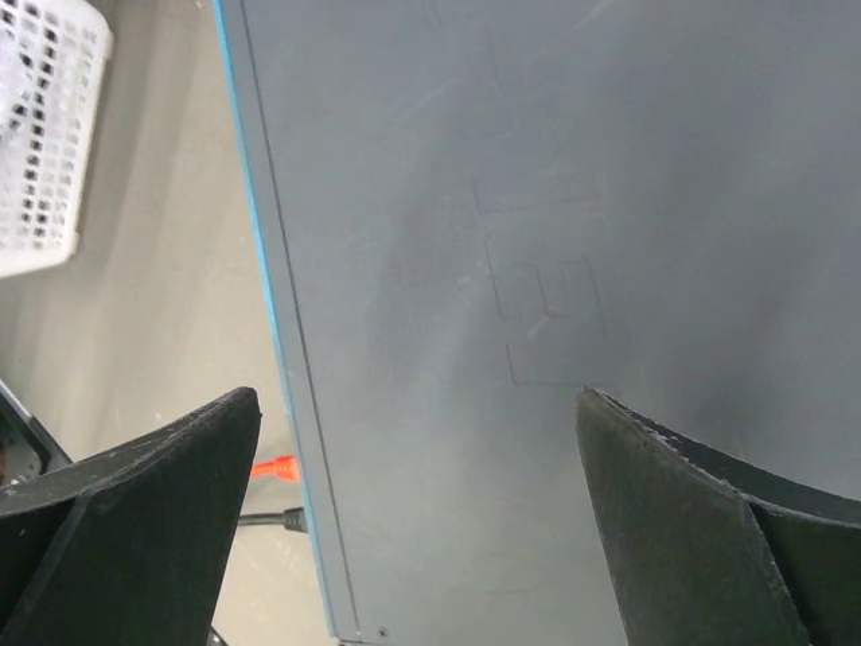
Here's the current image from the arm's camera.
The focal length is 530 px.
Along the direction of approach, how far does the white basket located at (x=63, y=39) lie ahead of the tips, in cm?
Approx. 30.3 centimeters
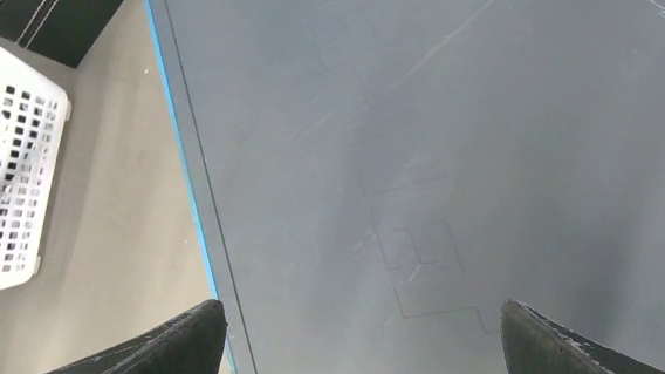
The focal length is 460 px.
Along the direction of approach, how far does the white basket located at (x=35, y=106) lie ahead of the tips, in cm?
Approx. 27.8 centimeters
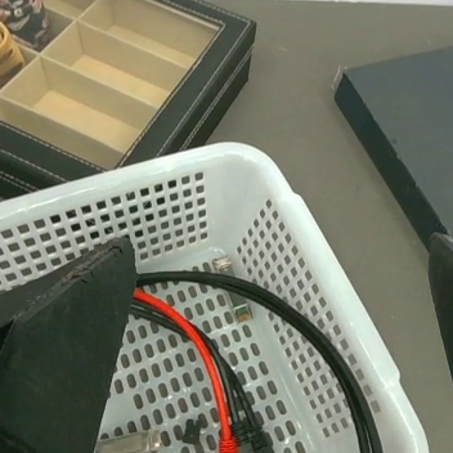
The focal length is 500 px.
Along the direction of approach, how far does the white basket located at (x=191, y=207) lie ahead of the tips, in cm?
Approx. 15.1 centimeters
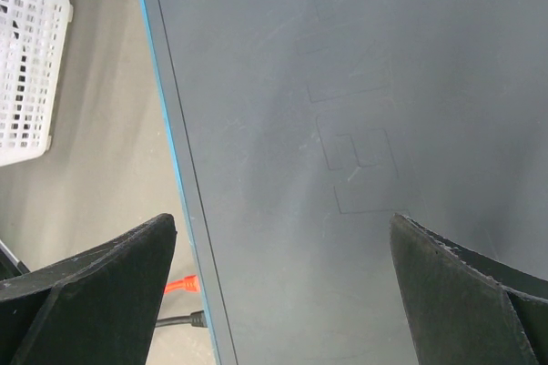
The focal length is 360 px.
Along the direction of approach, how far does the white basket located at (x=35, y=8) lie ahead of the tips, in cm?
Approx. 29.0 centimeters
